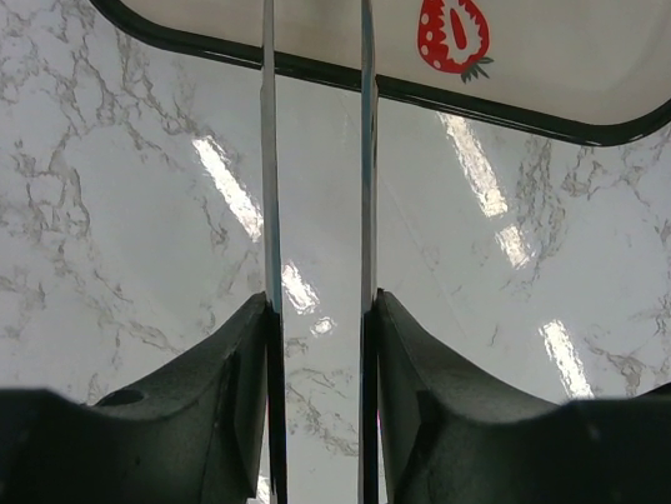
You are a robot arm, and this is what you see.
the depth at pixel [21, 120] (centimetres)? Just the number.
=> 21.5
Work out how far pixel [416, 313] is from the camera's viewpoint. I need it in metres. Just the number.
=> 0.258
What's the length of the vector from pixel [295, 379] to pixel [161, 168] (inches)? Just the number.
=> 5.2
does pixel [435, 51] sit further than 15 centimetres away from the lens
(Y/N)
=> Y.
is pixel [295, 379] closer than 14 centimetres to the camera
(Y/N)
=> N.
